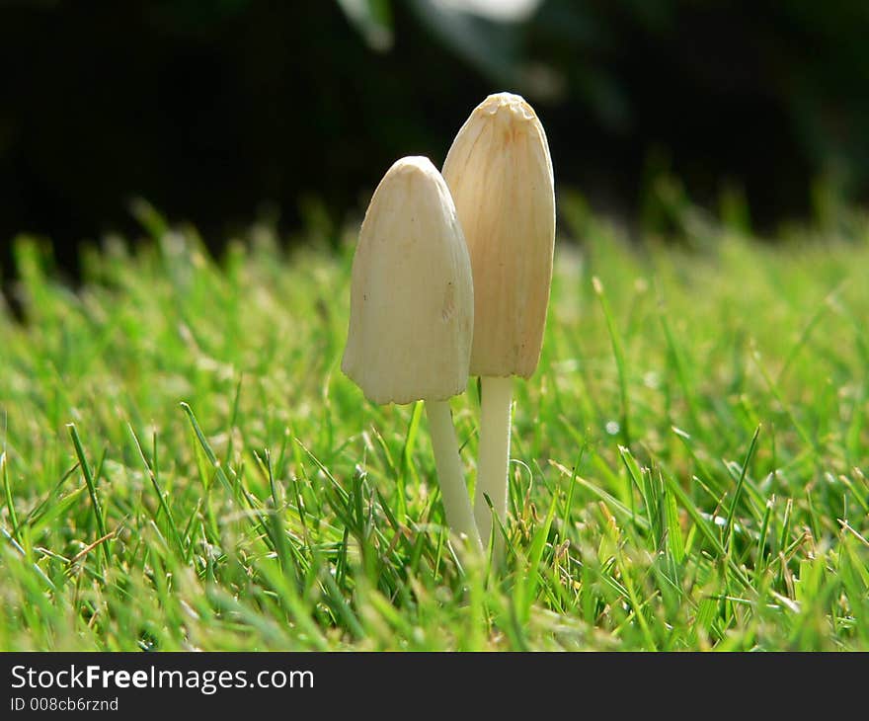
how wide the shorter mushroom @ column 415, row 314 is? I need it in centimeters. A rough figure will do.
2
Figure out the length of the mushroom stem @ column 494, row 457. I need it in centimeters. A rough figure will do.
4
What would the shorter mushroom @ column 415, row 314 measure tip to tip? I need it in centimeters. A rough figure will do.
7
